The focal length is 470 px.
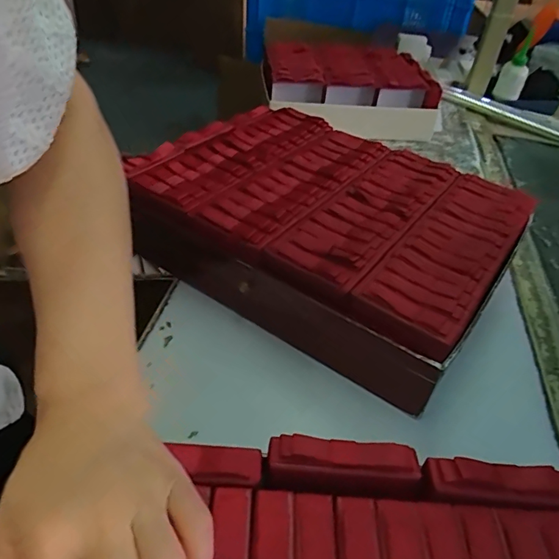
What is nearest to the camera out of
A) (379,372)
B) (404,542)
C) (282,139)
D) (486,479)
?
(404,542)

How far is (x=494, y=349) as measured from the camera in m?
0.469

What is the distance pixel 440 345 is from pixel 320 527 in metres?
0.172

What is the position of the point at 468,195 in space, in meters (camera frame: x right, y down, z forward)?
(0.206, -0.092, 0.515)

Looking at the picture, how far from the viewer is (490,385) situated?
1.473 feet

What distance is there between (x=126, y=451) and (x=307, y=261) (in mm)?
243

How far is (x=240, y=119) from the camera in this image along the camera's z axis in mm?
625

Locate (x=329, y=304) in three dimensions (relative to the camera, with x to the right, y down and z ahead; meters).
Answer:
(0.043, 0.022, 0.408)

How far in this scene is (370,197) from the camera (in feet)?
1.676

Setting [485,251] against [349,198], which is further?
[349,198]

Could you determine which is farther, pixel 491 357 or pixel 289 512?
pixel 491 357

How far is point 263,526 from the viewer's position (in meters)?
0.249

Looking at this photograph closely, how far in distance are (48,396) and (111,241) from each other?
92mm

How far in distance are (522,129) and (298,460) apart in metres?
0.909

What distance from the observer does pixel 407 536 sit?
24.4 centimetres

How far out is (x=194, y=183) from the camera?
1.660 ft

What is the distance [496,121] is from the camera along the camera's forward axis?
0.969m

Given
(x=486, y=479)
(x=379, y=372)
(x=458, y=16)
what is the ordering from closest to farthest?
(x=486, y=479), (x=379, y=372), (x=458, y=16)

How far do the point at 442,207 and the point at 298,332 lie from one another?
0.674 ft

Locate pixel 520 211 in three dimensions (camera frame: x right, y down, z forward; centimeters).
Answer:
(24.5, -6.9, 47.8)

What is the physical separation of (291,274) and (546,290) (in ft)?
1.119

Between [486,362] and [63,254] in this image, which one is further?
[486,362]

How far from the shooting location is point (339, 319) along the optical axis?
407mm
